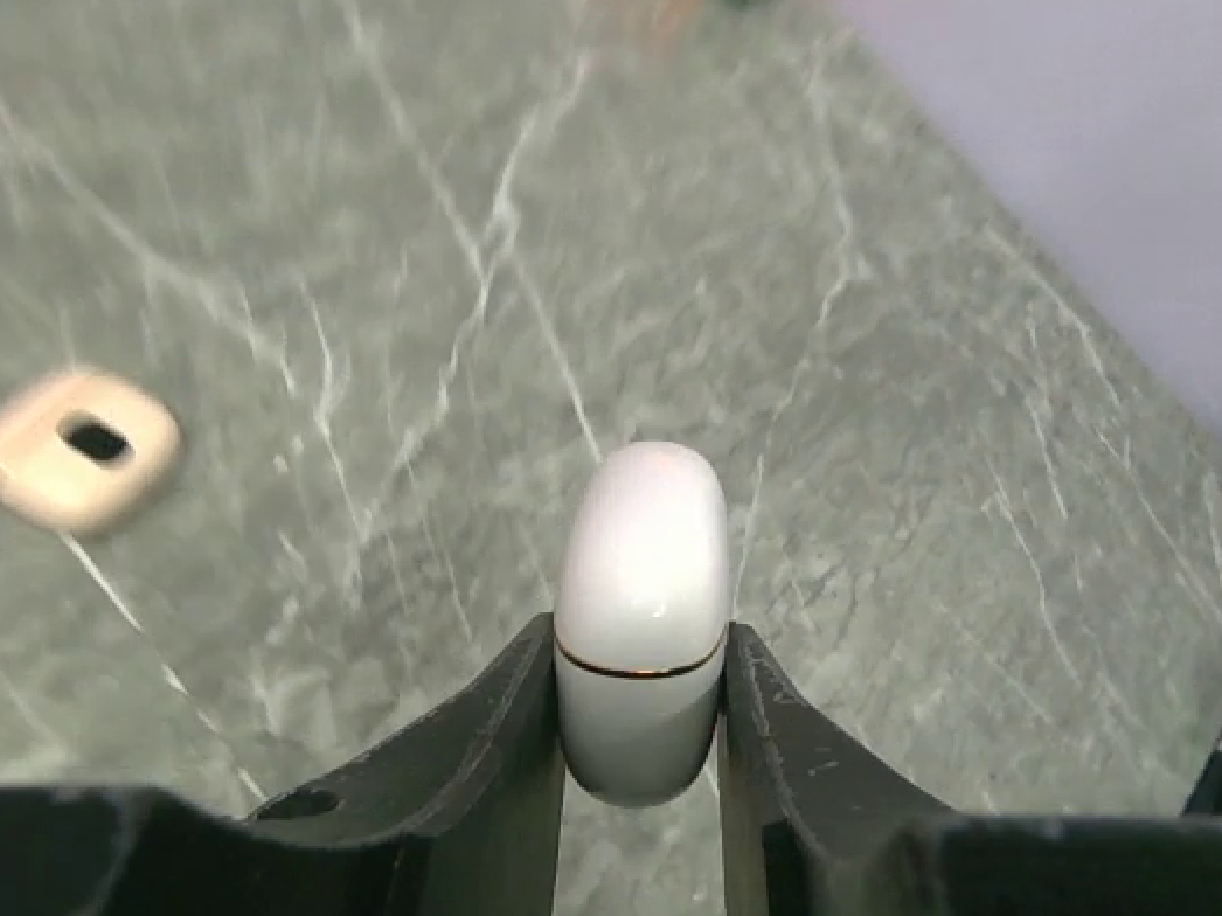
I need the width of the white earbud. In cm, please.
approximately 2.3 cm
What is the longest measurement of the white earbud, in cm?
approximately 5.2 cm
